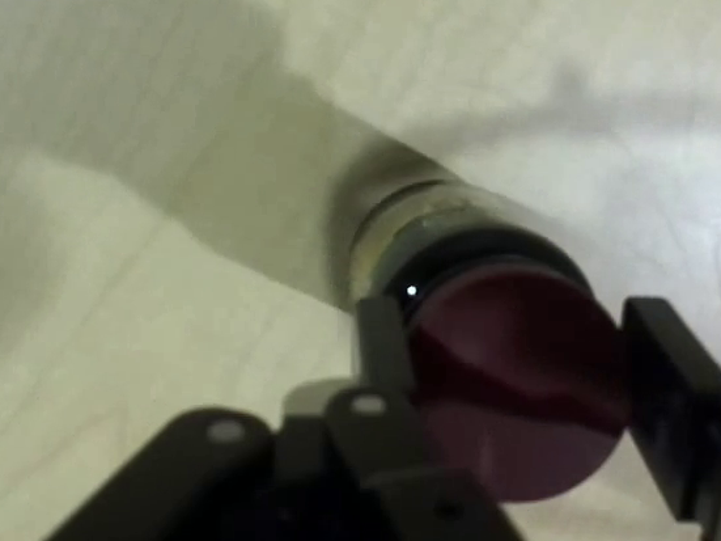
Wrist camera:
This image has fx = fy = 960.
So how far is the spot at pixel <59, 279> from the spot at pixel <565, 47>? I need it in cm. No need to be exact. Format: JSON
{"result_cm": 15}
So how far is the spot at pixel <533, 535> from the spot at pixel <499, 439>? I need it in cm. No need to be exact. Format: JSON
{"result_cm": 14}
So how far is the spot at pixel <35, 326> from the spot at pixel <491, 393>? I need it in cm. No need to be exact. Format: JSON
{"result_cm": 14}
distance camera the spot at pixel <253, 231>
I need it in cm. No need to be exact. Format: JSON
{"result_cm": 25}
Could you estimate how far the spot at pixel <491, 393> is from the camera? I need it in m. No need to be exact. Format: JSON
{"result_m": 0.17}
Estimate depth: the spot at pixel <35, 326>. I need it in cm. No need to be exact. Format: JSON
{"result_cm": 26}
